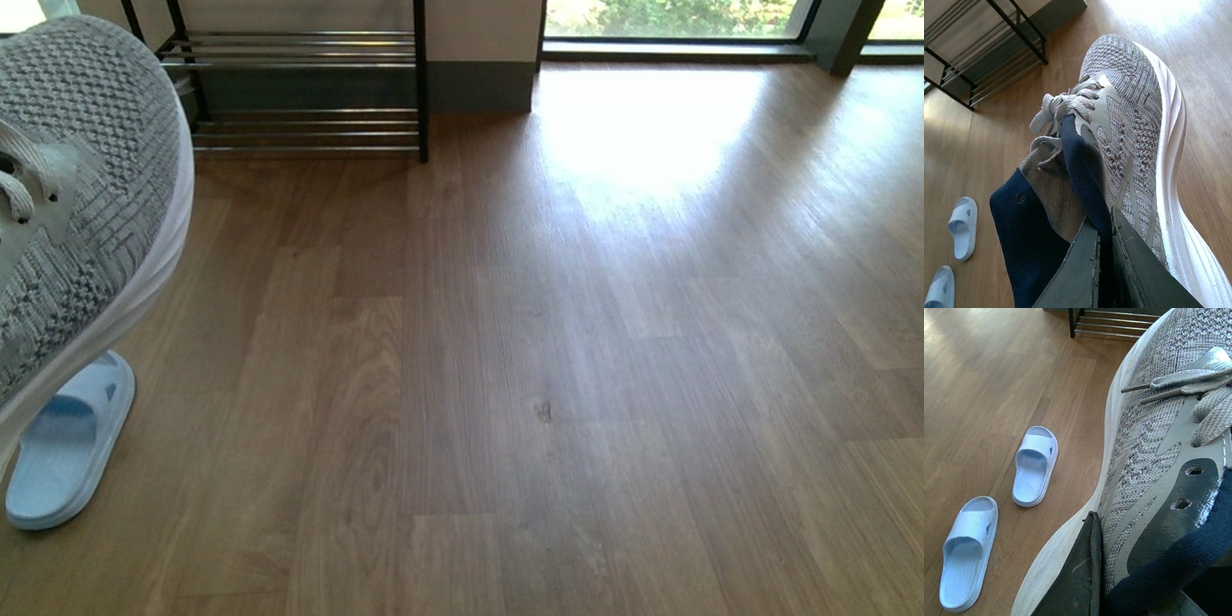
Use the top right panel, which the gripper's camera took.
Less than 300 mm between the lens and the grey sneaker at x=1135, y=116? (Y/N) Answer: Y
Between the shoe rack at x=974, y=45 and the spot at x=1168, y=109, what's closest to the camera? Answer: Looks like the spot at x=1168, y=109.
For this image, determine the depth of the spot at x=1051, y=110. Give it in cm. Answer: Approximately 13.4 cm.
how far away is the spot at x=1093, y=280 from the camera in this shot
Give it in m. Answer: The spot at x=1093, y=280 sits about 0.061 m away.
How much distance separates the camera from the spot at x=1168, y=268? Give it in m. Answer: Roughly 0.108 m.
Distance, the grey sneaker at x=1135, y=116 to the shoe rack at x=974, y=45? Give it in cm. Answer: About 125.4 cm, straight-line.
